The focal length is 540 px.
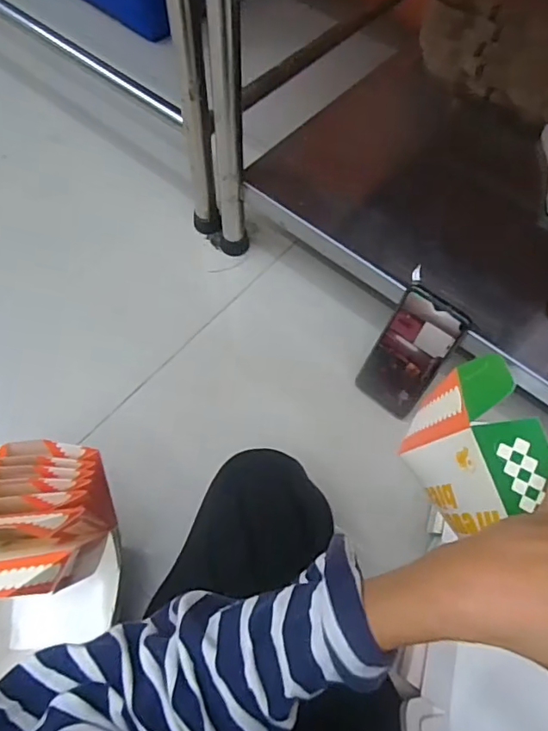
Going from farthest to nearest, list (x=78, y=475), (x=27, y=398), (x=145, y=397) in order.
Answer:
(x=27, y=398), (x=145, y=397), (x=78, y=475)

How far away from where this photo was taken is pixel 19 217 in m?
1.09

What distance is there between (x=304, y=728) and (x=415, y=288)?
0.43m

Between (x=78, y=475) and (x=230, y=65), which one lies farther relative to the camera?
(x=230, y=65)

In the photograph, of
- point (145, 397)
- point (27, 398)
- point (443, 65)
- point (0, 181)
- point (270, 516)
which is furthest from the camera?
point (27, 398)

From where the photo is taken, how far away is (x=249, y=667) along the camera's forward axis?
237 mm

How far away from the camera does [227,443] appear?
72.8cm

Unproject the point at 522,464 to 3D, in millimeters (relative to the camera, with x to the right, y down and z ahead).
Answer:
(126, 50, 270)

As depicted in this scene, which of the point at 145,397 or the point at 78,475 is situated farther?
the point at 145,397

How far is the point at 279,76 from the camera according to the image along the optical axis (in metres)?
0.70

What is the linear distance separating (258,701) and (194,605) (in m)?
0.06

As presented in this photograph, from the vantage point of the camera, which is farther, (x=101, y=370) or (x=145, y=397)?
(x=101, y=370)

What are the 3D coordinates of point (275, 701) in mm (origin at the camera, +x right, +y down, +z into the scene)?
(1, 145, 240)

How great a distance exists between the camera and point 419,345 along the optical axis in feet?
1.94

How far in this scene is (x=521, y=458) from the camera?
270 millimetres

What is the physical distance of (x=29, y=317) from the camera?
4.047ft

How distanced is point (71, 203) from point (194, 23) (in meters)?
0.65

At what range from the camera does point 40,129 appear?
3.394 ft

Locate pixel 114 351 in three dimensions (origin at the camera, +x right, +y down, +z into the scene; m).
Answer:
(-0.379, -0.035, 1.285)

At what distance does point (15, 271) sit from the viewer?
3.796 ft

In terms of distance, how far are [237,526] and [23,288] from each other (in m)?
0.94

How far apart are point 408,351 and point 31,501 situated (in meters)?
0.40

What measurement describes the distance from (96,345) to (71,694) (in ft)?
3.52
